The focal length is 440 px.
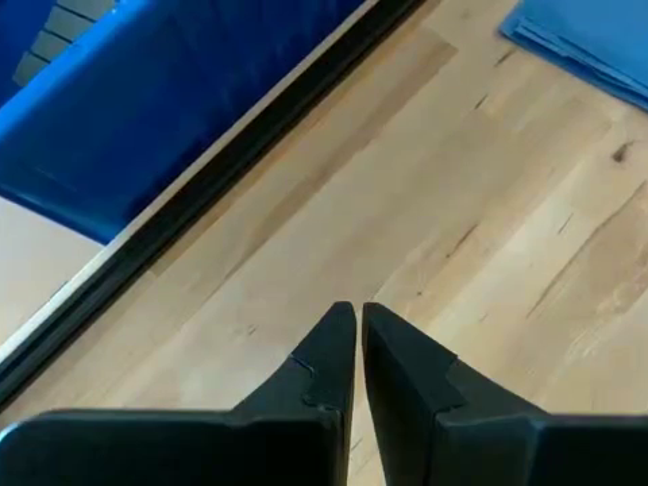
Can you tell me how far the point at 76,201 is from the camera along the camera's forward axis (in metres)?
0.310

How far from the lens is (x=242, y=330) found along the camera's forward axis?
329 millimetres

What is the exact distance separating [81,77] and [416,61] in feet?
0.863

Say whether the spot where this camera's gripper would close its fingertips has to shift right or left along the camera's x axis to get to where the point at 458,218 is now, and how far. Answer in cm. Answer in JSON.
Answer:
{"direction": "right", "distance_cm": 9.4}

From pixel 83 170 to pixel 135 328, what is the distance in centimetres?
12.7

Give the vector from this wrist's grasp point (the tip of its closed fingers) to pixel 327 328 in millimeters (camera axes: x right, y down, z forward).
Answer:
(-7, -3, -21)

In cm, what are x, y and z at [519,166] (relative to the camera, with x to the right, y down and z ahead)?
(15.0, -5.9, 34.0)

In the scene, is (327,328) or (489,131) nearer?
(327,328)

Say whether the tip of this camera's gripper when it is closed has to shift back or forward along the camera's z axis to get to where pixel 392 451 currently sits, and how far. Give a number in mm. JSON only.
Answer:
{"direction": "back", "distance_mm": 30}

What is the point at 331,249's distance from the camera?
0.339m

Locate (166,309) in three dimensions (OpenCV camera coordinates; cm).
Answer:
(-12.5, 5.3, 34.2)

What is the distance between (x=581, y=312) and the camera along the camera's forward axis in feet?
0.998

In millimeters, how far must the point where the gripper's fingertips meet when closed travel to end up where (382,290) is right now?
219

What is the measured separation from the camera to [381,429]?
8.6cm

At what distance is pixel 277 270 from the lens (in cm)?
33.9

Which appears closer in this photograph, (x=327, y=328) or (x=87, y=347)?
(x=327, y=328)

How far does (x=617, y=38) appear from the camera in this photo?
0.356m

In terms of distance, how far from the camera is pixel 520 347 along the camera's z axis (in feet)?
0.992

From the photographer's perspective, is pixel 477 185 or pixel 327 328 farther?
pixel 477 185

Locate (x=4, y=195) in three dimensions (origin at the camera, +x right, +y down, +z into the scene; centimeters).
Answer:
(-20.0, -3.0, 26.7)

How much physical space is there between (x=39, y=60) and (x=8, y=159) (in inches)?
13.96

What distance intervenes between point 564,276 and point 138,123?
0.321 metres

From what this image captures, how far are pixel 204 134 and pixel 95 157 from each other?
96mm

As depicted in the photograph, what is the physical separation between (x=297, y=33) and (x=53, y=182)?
222mm

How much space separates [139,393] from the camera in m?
0.326
